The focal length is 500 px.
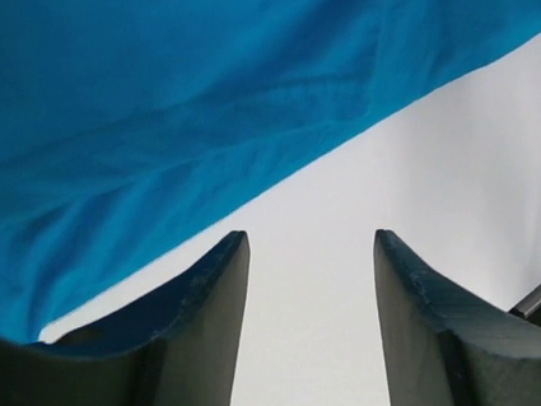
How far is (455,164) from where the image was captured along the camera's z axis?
30.8cm

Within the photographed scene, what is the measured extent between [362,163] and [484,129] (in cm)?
10.7

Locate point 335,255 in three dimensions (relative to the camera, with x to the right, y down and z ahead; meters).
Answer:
(0.037, 0.029, 0.280)

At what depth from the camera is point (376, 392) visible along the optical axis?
389mm

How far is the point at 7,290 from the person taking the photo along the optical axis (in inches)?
6.51

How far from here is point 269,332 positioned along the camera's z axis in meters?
0.278

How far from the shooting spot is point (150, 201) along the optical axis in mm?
190

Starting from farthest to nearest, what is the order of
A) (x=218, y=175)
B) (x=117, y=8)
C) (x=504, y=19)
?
(x=504, y=19)
(x=218, y=175)
(x=117, y=8)

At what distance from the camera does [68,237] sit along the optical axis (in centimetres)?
17.6

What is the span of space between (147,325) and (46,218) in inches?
4.10

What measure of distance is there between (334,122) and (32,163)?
11.9cm

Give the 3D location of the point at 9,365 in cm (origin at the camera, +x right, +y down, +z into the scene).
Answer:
(-2.1, 1.3, 4.2)

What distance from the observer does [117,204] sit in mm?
182

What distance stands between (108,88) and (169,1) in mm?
34

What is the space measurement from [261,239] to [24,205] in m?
0.112

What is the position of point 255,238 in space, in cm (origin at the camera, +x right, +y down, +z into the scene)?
(-0.7, 1.6, 23.9)

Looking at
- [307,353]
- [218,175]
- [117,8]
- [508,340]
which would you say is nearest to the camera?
[508,340]

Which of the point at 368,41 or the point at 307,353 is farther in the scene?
the point at 307,353

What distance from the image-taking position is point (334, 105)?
211mm

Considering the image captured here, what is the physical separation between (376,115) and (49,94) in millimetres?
146

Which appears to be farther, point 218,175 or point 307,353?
point 307,353

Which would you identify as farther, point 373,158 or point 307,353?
point 307,353

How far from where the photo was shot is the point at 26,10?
141 millimetres
